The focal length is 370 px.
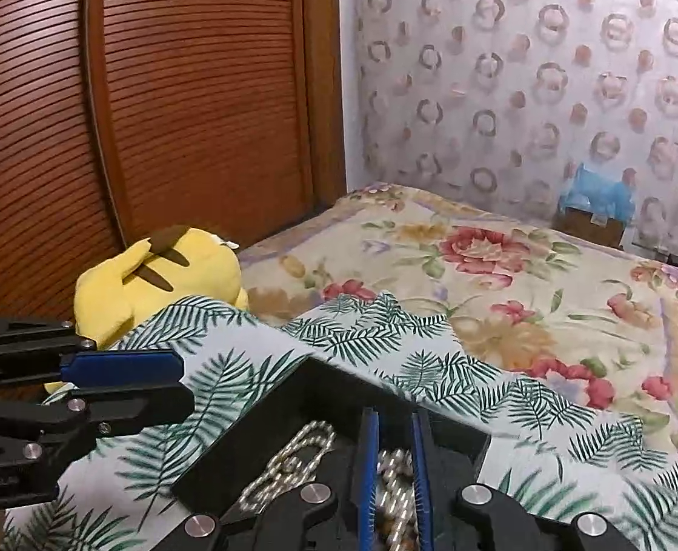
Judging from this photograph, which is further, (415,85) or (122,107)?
(415,85)

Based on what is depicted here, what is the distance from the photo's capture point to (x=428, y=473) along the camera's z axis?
0.08 metres

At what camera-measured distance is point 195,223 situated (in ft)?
3.32

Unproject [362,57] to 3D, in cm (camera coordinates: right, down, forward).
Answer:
(9.1, -131.5, 196.4)

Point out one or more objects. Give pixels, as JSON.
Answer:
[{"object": "brown slatted wooden wardrobe", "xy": [92, 133]}]

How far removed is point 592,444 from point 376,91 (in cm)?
210.0

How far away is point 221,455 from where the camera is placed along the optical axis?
19.0 cm

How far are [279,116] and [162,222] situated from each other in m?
0.52

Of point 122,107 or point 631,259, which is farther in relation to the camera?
point 631,259

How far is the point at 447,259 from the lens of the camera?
1.03 m

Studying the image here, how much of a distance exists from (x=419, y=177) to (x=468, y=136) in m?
0.40

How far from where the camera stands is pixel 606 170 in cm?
146.1

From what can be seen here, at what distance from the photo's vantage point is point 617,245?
1.37m

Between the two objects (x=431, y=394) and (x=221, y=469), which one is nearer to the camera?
(x=221, y=469)

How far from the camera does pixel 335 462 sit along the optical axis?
0.09 meters

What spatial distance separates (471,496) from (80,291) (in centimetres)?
70.4

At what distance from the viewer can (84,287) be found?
1.856 feet

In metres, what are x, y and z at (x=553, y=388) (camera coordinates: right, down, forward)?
(0.382, 0.195, 0.566)
